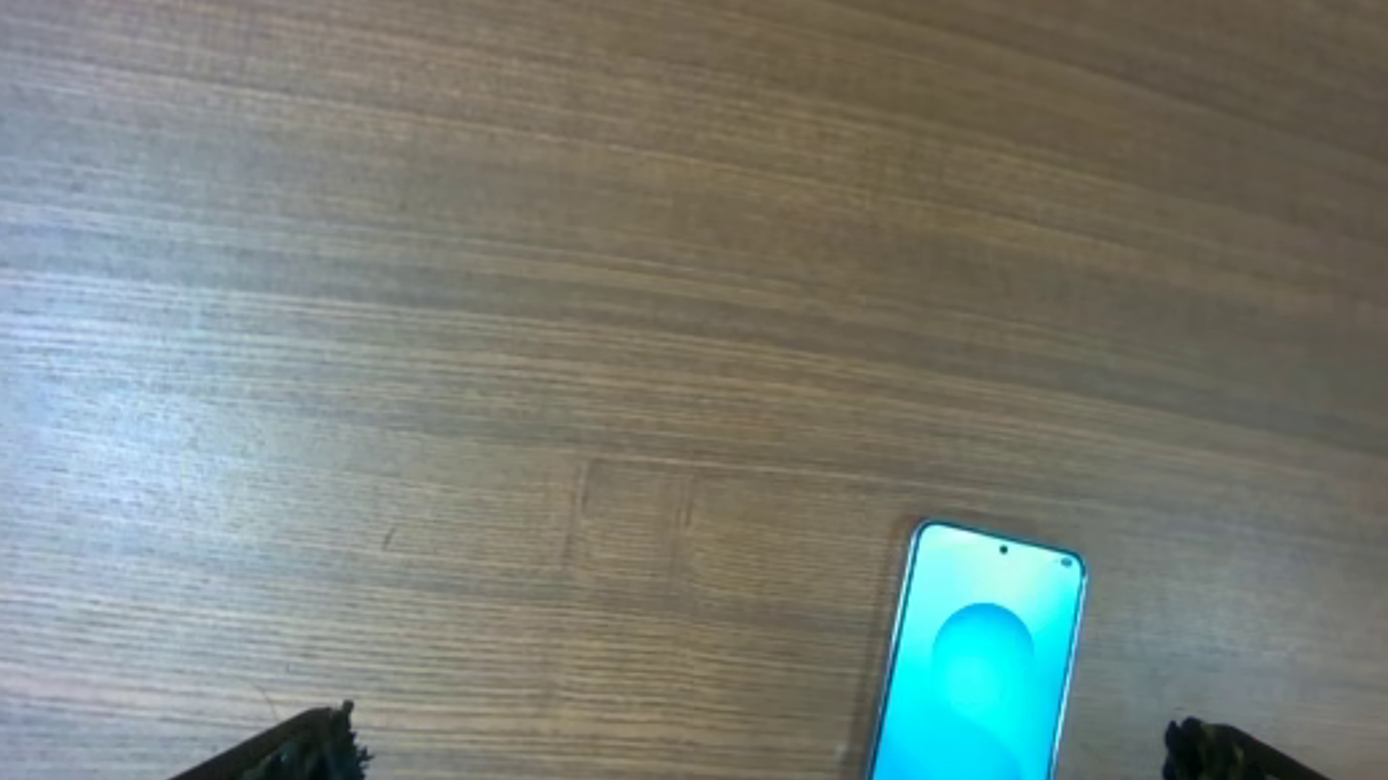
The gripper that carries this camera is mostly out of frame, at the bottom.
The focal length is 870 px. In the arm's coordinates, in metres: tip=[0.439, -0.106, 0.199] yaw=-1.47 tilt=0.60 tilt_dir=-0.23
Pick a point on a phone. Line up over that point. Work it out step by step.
Phone: at (990, 599)
Going straight down, the gripper lands at: (646, 617)
Error right in the picture ≈ 0.125 m
Error up in the picture ≈ 0.006 m
Picture right, in the arm's axes = (cos(yaw), sin(yaw)) = (cos(-1.47), sin(-1.47)) = (0.101, -0.995)
Picture up, in the arm's axes = (-sin(yaw), cos(yaw)) = (0.995, 0.101)
Move = error right × picture right + error up × picture up = 0.125 × (0.101, -0.995) + 0.006 × (0.995, 0.101) = (0.019, -0.124) m
Target = tip + move = (0.439, -0.106) + (0.019, -0.124) = (0.458, -0.230) m
Length of the move = √(0.019² + (-0.124)²) = 0.125 m
Lined up before the move (within 0.02 m)? 0.125 ≥ 0.02, so no
